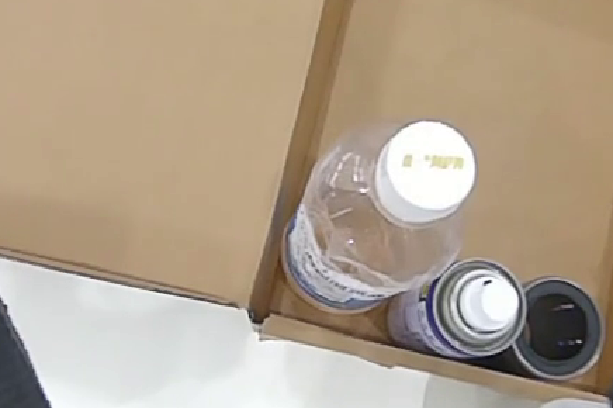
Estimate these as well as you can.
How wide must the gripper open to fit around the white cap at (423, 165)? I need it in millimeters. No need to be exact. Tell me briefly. I'd estimate 31 millimeters.
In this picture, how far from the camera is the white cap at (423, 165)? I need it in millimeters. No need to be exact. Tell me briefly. It's 212 millimeters away.
